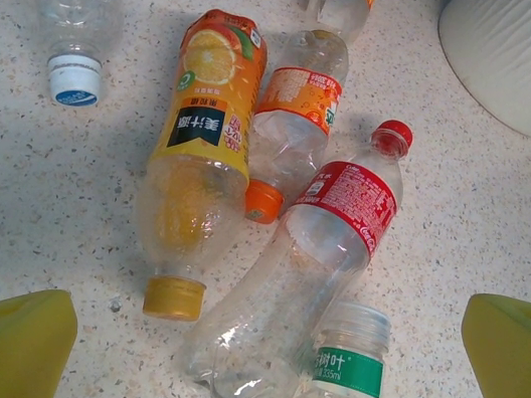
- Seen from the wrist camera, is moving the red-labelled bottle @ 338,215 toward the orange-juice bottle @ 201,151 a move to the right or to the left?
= left
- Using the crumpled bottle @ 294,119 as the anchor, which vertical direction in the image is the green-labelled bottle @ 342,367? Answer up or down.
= down
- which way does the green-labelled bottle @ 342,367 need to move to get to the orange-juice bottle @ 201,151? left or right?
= left
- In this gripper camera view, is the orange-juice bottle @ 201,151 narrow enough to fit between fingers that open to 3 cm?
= no
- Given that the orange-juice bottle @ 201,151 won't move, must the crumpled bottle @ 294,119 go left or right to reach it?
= left
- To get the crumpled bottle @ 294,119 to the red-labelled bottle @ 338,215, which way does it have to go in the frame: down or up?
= down
